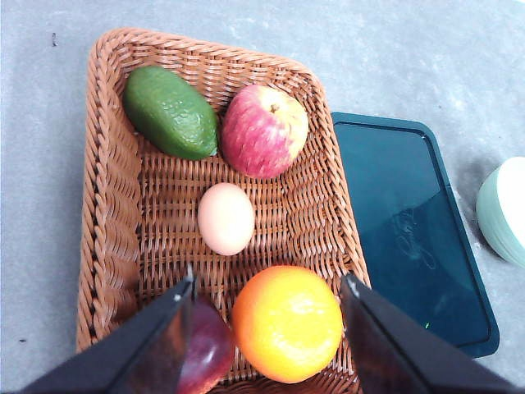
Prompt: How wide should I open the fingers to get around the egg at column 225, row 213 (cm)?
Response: 4.3 cm

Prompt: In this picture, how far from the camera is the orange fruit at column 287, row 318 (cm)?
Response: Its depth is about 24.4 cm.

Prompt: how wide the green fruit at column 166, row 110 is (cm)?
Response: Around 5.4 cm across.

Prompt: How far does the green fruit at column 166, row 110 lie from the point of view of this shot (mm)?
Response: Its depth is about 279 mm.

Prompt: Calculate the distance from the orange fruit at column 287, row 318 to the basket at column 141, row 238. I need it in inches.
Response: Straight line: 5.0 in.

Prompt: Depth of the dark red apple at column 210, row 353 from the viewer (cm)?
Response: I'd estimate 21.9 cm.

